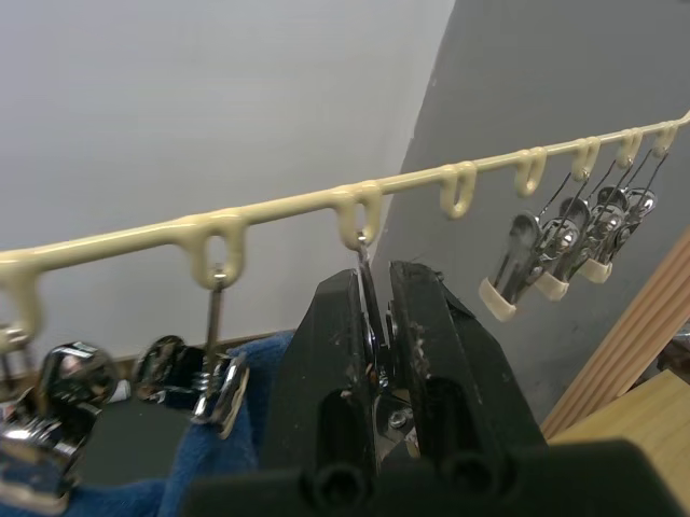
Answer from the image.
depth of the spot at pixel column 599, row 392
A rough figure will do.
~0.42 m

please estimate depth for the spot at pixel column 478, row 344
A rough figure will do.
~0.07 m

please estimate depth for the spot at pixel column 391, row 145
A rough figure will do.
~0.98 m

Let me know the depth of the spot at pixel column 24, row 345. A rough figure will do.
~0.10 m

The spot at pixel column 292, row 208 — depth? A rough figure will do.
~0.10 m

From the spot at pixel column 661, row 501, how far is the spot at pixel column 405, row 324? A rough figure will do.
~0.04 m

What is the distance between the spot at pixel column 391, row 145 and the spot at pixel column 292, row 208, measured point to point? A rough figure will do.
~0.92 m

